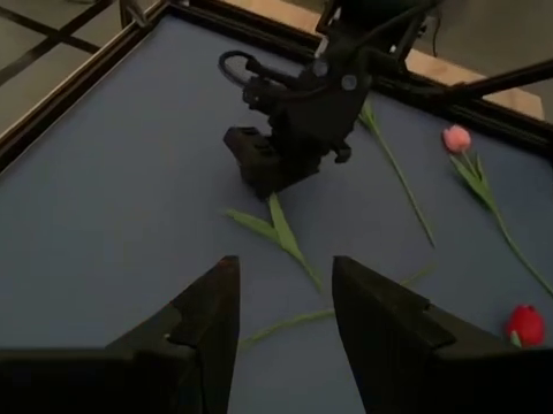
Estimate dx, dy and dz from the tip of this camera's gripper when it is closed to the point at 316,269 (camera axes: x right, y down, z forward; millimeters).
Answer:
(42, 54, 332)

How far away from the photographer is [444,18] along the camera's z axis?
8.734 ft

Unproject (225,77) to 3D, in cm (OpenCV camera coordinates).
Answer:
(-8.4, -21.0, 60.3)

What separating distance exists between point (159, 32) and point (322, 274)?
19.60 inches

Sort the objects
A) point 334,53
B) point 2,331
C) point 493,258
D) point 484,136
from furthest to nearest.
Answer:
point 484,136 → point 493,258 → point 2,331 → point 334,53

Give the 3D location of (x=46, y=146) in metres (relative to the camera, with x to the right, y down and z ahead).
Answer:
(-0.295, -0.078, 0.459)

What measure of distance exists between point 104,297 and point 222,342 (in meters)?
0.35

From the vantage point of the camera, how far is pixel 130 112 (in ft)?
1.71

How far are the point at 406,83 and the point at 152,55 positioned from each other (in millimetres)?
432

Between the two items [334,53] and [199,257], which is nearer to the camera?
[334,53]

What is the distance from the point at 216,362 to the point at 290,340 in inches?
13.30

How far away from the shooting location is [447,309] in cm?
44.9

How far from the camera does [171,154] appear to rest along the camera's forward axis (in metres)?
0.49

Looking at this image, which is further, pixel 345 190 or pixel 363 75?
pixel 345 190

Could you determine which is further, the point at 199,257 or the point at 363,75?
the point at 199,257

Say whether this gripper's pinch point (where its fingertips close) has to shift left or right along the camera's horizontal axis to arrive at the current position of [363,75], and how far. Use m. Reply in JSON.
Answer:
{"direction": "right", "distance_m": 0.066}

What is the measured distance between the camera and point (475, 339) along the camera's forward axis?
62 millimetres

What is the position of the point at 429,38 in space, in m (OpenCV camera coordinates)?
(0.988, -1.098, 2.482)

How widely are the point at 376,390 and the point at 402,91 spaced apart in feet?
2.13

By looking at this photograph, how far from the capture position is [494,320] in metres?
0.45

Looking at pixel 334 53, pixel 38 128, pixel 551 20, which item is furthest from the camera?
pixel 551 20

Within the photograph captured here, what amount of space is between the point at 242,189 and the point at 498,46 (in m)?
2.81

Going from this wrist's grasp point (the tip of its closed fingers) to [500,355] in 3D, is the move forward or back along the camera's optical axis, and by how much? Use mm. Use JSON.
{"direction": "back", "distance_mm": 64}

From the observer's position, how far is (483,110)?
66.6 centimetres

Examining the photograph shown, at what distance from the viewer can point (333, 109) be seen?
1.087ft

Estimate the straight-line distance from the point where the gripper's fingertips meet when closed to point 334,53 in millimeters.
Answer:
239

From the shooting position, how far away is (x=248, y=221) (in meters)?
0.46
